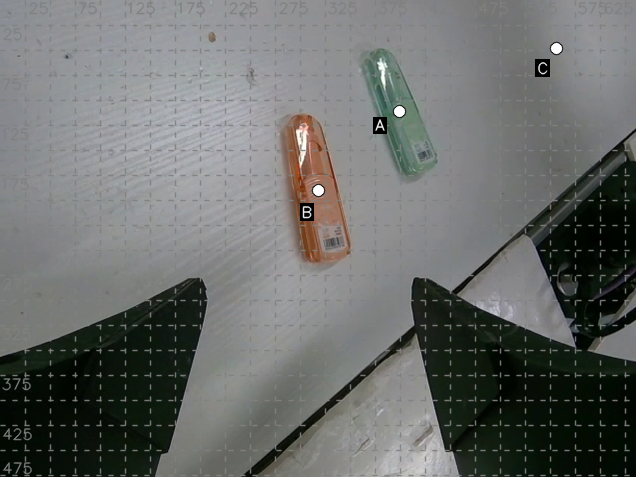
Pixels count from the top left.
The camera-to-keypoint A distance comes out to 0.250m.
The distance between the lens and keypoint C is 0.365m.
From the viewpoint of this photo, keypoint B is 0.216m away.
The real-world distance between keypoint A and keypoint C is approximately 0.230m.
